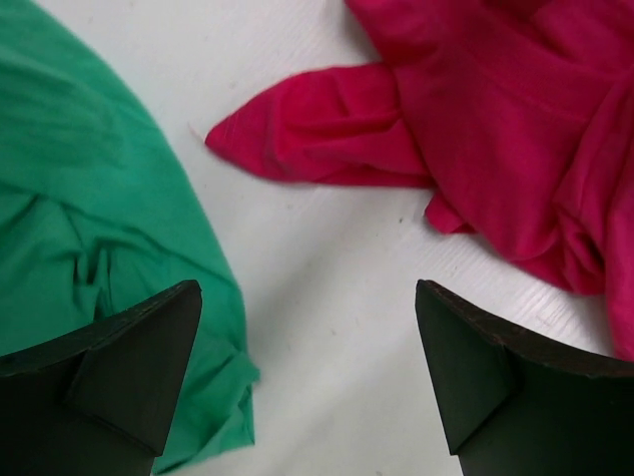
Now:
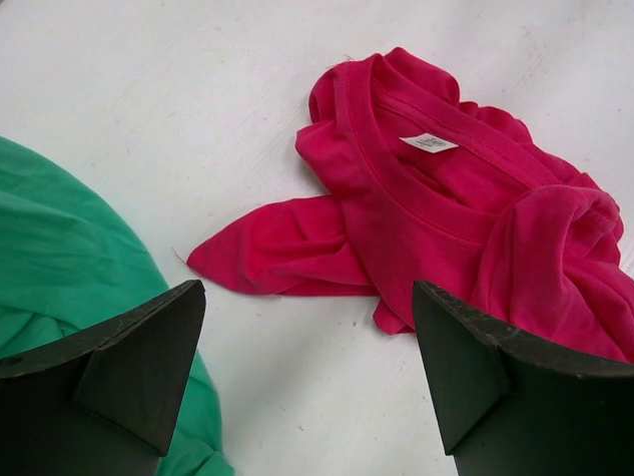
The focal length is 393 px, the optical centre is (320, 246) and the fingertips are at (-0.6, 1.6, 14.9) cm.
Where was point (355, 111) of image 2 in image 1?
out of view
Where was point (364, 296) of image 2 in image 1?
[417, 186]
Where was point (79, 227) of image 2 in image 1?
[77, 93]
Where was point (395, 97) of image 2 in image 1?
out of view
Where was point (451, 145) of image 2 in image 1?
out of view
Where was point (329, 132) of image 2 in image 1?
out of view
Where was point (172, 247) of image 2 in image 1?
[188, 122]
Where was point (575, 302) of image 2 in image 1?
out of view
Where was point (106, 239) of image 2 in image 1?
[110, 110]
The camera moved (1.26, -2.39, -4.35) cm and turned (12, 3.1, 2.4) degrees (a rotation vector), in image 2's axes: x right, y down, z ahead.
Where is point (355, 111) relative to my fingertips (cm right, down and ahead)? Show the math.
In image 1: out of view, so can't triangulate
Depth by eye ≈ 28.8 cm
Right of the camera = (x - centre x) * depth / focal length = (355 - 320) * 28.8 / 393 = 2.6 cm
Down from the camera = (y - centre y) * depth / focal length = (111 - 246) * 28.8 / 393 = -9.9 cm
Offset = (right, down, depth) - fingertips = (2.6, -9.9, 28.8) - (-0.6, 1.6, 14.9) = (3.2, -11.5, 13.9) cm
Between the fingers? no
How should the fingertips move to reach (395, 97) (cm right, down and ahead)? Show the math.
In image 1: out of view, so can't triangulate
Depth by eye ≈ 28.1 cm
Right of the camera = (x - centre x) * depth / focal length = (395 - 320) * 28.1 / 393 = 5.4 cm
Down from the camera = (y - centre y) * depth / focal length = (97 - 246) * 28.1 / 393 = -10.7 cm
Offset = (right, down, depth) - fingertips = (5.4, -10.7, 28.1) - (-0.6, 1.6, 14.9) = (6.0, -12.3, 13.2) cm
Between the fingers? no
